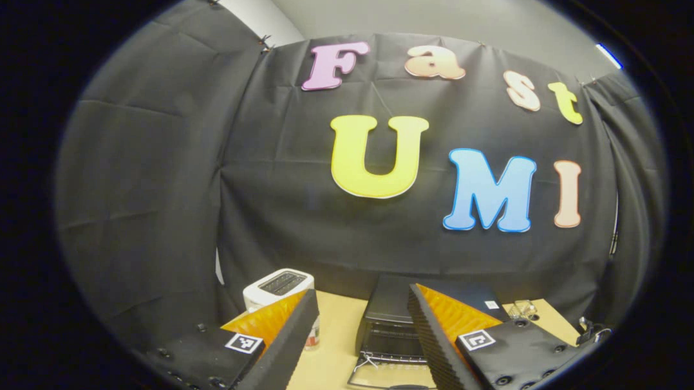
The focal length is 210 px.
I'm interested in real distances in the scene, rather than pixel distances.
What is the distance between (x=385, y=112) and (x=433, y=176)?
0.659 feet

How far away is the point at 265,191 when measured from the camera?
1.586ft

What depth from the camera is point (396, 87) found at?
439mm

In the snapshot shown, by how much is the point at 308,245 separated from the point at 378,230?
171 millimetres

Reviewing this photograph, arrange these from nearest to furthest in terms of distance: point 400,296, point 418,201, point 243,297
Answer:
point 400,296 → point 418,201 → point 243,297

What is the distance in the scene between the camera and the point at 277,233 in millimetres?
484

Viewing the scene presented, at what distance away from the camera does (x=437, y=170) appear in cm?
39.6

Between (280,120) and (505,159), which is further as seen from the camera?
(280,120)

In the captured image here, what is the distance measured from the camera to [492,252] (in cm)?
35.6

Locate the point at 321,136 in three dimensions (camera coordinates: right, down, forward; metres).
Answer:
(-0.061, -0.157, 0.464)

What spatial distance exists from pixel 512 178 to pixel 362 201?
34.7 centimetres

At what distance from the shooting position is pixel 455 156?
0.389 meters

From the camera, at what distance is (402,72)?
1.436 ft

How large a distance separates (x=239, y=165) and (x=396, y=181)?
16.05 inches

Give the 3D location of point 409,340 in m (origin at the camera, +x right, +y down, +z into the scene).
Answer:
(0.088, 0.238, 0.217)

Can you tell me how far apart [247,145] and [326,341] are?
0.556m

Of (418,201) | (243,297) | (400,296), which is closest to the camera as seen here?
(400,296)

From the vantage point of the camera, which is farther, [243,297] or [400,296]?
[243,297]

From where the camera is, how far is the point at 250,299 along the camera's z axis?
0.265 metres

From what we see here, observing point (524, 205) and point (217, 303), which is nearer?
point (524, 205)

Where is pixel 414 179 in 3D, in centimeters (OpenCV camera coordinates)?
(13.7, -3.7, 40.0)

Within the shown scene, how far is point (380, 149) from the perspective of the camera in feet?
1.420

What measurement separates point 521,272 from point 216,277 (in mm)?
839
